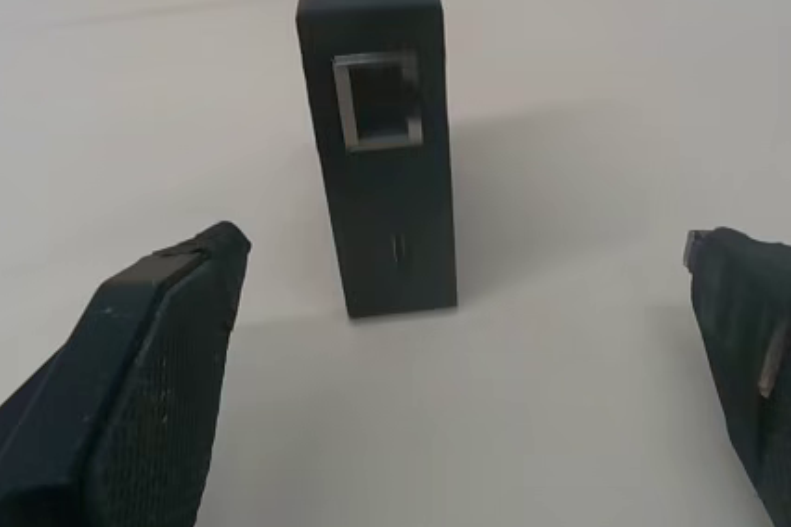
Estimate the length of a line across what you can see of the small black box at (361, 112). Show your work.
Real size ≈ 1.8 cm
Edge pixels: (312, 115), (445, 107)
Size in pixels = sqrt((445 - 312)^2 + (115 - 107)^2) = 133 px
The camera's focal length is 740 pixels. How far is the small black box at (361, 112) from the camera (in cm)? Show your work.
Depth = focal length * real size / size in pixels = 740 * 1.8 / 133 = 10.0 cm
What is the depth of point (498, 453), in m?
0.102
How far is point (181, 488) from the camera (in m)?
0.075
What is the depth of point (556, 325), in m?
0.119
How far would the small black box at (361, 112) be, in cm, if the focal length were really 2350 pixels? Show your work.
Depth = focal length * real size / size in pixels = 2350 * 1.8 / 133 = 31.8 cm
